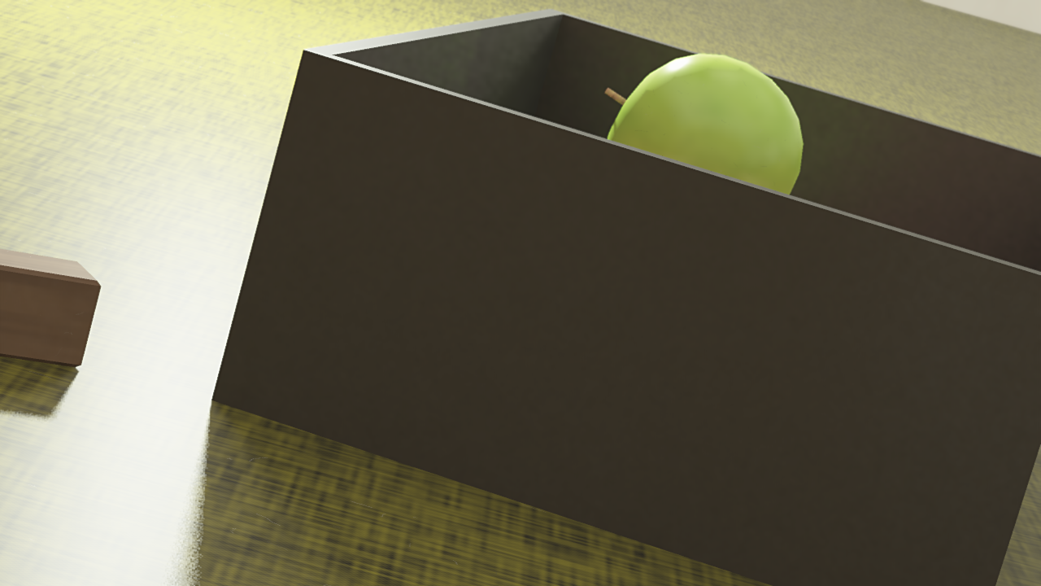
Prompt: Which has more distance from the camera: point x=542, y=194 or point x=149, y=197?
Response: point x=149, y=197

Prompt: From the camera, how far is point x=898, y=571? No need to be exact.
Response: 91 cm

Prompt: farther from camera: point x=783, y=201 or point x=790, y=170?
Response: point x=790, y=170

Prompt: What's the range from the camera to point x=718, y=31? No need to be exact.
Response: 287 cm

Prompt: Could you estimate how far point x=526, y=277 is from the camera? No need to be exact.
Response: 92 cm

Prompt: How far is it from point x=542, y=194 over to point x=790, y=170? No need to be exact.
Response: 25 cm

Prompt: Judging from the image, how far is point x=526, y=277 from point x=718, y=31? No need to be exact.
Response: 197 cm

